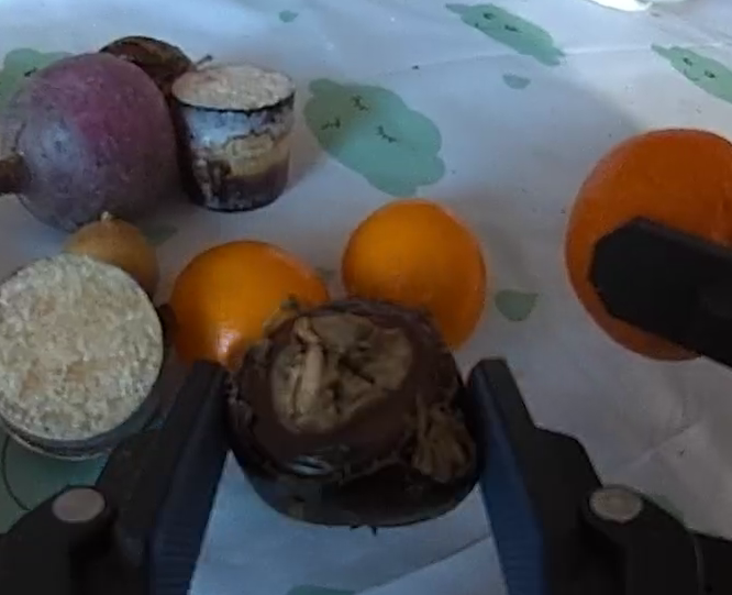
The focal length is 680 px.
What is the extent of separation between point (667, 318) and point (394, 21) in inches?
9.07

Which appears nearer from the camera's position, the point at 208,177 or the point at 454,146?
the point at 208,177

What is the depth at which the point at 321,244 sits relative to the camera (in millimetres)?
192

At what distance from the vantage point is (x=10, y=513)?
0.406 ft

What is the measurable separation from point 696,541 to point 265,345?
0.073m

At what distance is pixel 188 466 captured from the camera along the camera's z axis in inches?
3.58

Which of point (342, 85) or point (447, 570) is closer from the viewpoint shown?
point (447, 570)

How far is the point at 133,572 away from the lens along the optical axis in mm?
73

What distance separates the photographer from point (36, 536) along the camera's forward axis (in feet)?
0.235

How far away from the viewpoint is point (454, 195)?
214 mm

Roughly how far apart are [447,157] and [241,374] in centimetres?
13.9

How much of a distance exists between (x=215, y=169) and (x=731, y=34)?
354 mm

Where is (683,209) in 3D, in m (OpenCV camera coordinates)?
(0.059, -0.015, 0.114)

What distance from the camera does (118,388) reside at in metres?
0.115

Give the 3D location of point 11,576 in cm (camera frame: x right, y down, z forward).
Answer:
(-4.0, 3.3, 6.5)

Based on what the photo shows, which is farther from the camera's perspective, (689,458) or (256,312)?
(689,458)

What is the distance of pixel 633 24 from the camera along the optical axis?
1.130 ft

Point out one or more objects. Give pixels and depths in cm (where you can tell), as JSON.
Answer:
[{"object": "small yellow fruit", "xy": [112, 250]}, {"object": "purple radish", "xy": [88, 143], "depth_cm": 15.3}]
